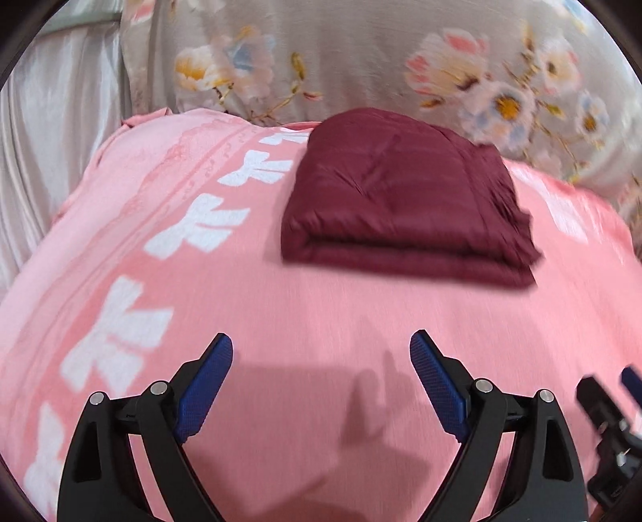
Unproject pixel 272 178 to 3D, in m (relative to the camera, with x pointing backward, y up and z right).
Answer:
(-0.333, 0.129, -0.071)

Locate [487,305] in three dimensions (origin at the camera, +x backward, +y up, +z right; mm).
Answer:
(-175, -30, 139)

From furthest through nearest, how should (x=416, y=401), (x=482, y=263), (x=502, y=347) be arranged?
(x=482, y=263)
(x=502, y=347)
(x=416, y=401)

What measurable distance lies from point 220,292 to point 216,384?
10.1 cm

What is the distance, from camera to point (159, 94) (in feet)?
1.399

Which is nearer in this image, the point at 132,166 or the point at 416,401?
the point at 416,401

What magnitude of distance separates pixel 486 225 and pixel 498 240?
16mm

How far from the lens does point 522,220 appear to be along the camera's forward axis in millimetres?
186

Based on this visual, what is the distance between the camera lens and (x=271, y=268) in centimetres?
20.2

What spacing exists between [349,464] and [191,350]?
0.391 ft

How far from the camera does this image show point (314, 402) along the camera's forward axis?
0.125 metres

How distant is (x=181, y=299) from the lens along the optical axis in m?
0.172

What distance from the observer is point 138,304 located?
0.163 metres

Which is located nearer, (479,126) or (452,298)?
(452,298)

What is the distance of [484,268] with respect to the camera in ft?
0.576

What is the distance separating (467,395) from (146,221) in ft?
1.119

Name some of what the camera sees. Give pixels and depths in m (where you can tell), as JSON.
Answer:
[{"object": "pale satin curtain", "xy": [48, 121]}, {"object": "pink bedspread", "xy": [321, 313], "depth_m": 0.171}, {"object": "dark maroon quilted garment", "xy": [405, 201], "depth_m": 0.178}]

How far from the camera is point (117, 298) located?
0.163 meters
